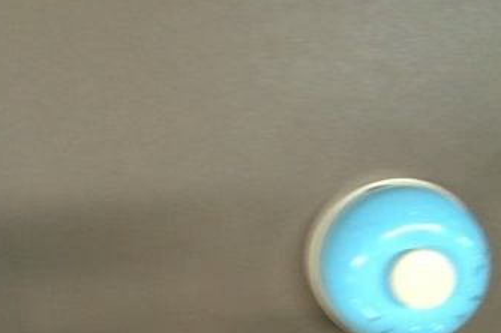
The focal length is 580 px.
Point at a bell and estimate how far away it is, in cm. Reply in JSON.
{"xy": [399, 263], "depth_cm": 19.0}
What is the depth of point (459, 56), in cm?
22.0
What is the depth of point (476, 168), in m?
0.225
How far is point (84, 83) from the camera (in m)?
0.226
